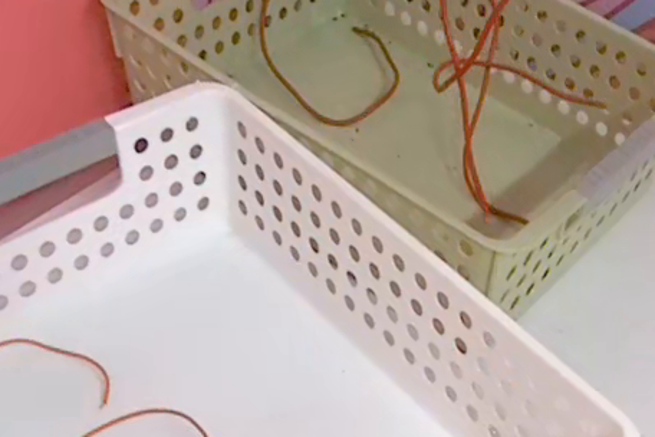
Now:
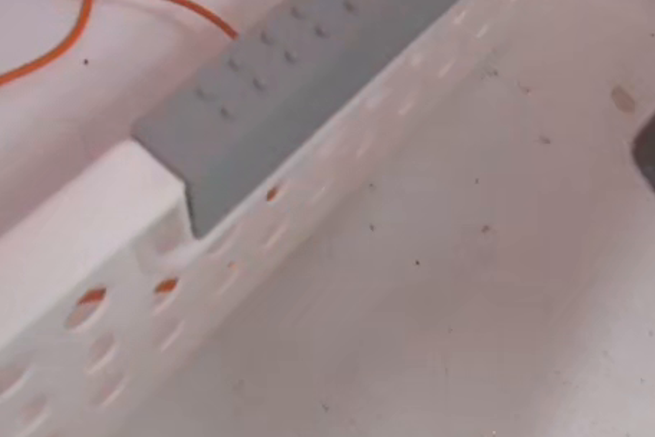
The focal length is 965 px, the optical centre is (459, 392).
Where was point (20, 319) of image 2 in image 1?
out of view
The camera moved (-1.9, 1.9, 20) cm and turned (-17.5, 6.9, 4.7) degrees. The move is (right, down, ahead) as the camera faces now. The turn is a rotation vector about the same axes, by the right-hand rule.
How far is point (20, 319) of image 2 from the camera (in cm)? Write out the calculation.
Match in image 1: out of view, so can't triangulate
Estimated depth ~ 11.3 cm
